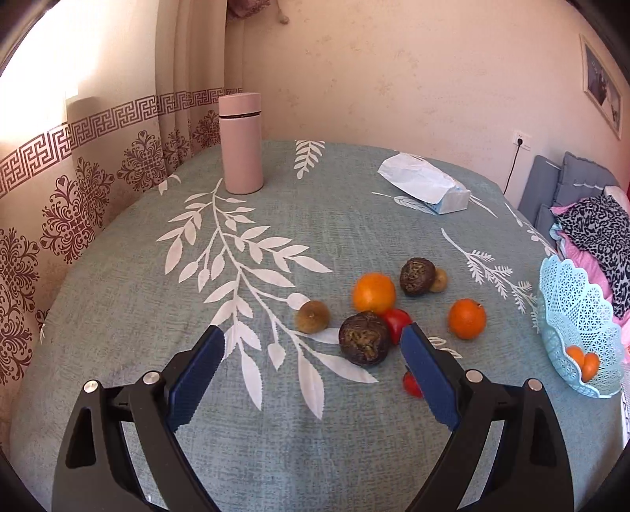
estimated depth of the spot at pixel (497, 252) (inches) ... 11.7
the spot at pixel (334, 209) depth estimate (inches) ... 13.2
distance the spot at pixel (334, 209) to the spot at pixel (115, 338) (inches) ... 12.1
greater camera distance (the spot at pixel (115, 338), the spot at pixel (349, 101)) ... spot at pixel (349, 101)
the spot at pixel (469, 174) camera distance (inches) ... 19.4
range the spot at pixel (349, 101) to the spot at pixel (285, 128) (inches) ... 12.4
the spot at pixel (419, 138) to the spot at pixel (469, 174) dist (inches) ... 24.8
